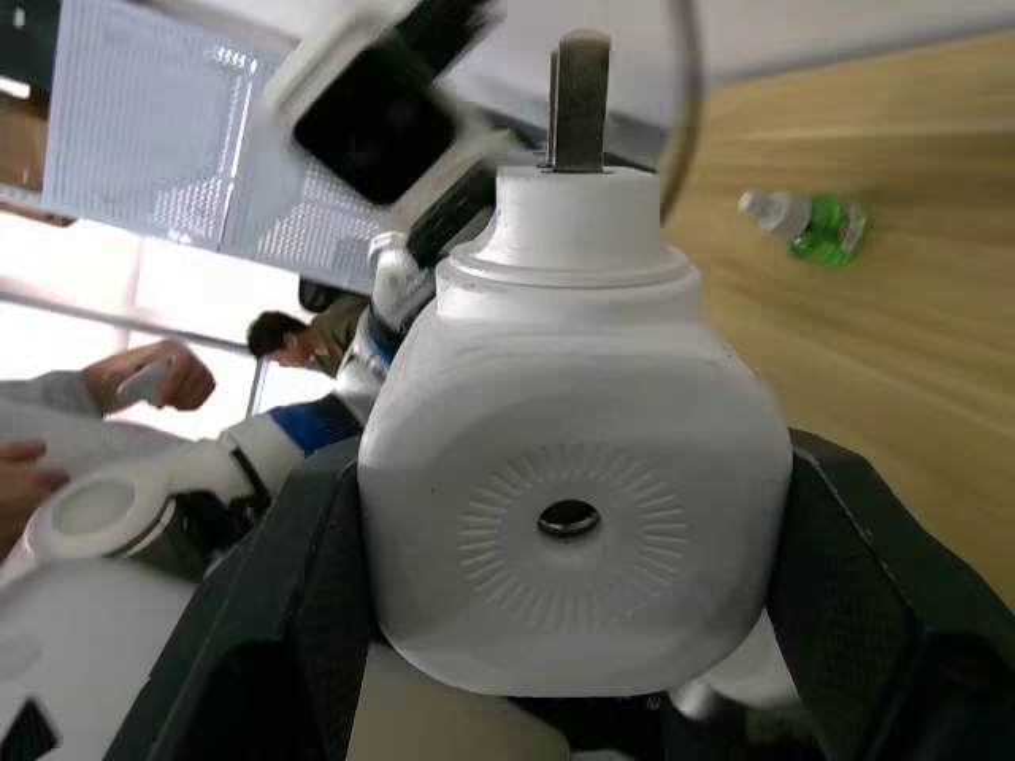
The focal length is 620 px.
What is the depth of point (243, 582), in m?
0.062
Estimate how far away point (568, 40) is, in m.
0.075
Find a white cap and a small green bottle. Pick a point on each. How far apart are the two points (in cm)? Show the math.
White cap: pixel (784, 214), depth ~ 36.8 cm
Small green bottle: pixel (822, 229), depth ~ 38.1 cm
Difference across the image ~ 3.0 cm
Depth difference = 38.1 - 36.8 = 1.3 cm
Straight-line distance = sqrt(difference across the image**2 + depth difference**2) = sqrt(3.0**2 + 1.3**2) = 3.3 cm
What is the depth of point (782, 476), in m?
0.079
